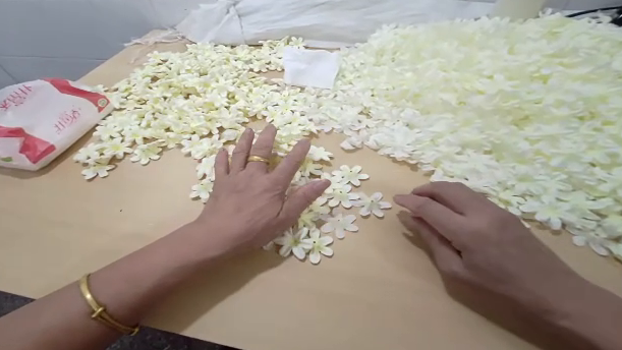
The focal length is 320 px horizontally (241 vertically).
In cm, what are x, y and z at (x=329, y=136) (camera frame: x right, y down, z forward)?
(2.2, -6.2, 38.8)

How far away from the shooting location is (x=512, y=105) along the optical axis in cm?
32.6

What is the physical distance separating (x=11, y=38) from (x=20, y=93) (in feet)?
2.327

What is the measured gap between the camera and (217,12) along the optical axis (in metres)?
0.497

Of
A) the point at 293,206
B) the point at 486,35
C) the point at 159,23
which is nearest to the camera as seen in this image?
the point at 293,206

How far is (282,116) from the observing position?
1.304 feet

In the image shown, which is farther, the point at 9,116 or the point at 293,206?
the point at 9,116

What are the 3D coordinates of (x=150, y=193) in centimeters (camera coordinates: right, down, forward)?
(-16.7, 2.5, 32.9)

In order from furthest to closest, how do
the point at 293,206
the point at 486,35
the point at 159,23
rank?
the point at 159,23, the point at 486,35, the point at 293,206

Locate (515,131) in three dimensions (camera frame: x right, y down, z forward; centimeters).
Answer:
(19.7, -5.8, 32.6)

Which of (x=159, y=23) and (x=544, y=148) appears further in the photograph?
(x=159, y=23)

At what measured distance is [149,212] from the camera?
31.5 centimetres

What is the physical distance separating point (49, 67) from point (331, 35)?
0.874 m

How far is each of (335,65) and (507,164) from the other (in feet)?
0.828

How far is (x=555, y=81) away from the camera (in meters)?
0.314

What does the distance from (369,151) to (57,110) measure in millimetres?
372

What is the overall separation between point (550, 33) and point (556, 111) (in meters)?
0.173

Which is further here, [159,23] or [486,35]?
[159,23]

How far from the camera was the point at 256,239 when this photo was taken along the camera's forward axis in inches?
10.34

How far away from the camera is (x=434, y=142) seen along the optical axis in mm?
353

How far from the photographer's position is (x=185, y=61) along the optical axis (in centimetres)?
45.7

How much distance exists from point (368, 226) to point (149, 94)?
1.154ft

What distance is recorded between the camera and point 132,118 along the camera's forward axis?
0.386 meters
